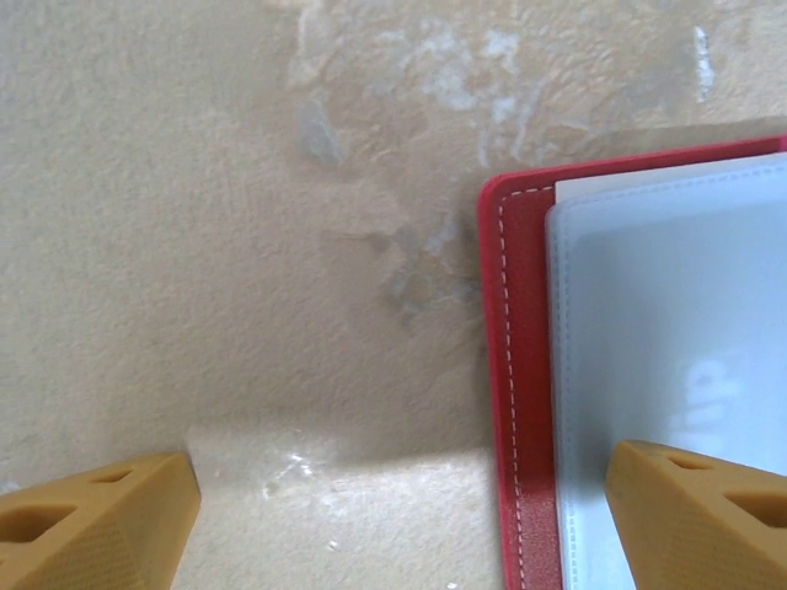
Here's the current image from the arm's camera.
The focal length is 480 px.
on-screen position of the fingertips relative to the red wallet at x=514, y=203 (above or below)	below
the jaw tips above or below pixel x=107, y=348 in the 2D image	below
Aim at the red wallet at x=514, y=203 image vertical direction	up
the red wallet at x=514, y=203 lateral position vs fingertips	right: 2.2 cm
